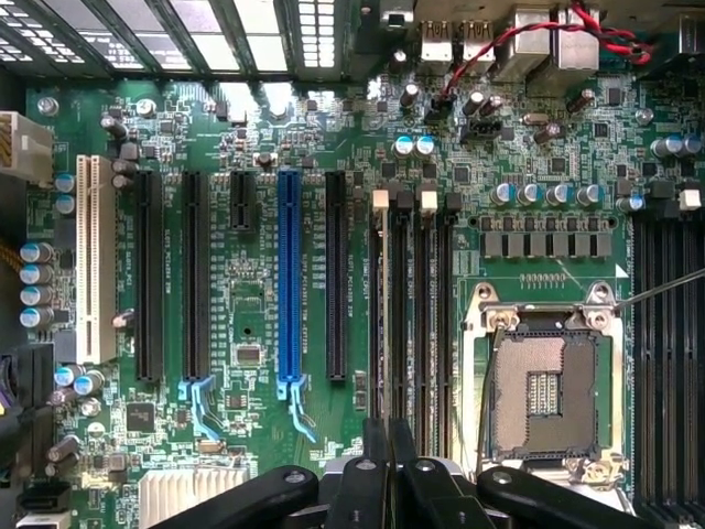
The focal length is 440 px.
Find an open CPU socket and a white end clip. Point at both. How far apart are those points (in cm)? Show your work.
Open CPU socket: at (546, 386), depth ≈ 19.9 cm
White end clip: at (381, 202), depth ≈ 17.8 cm
Offset in the image plane ≈ 11.3 cm
Depth offset = 19.9 - 17.8 = 2.1 cm
Straight-line distance = √(offset in the image plane² + depth offset²) = √(11.3² + 2.1²) = 11.5 cm
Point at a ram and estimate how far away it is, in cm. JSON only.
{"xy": [383, 320], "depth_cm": 19.0}
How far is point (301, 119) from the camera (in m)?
0.20
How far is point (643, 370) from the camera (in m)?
0.20
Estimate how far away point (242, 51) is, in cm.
17.0
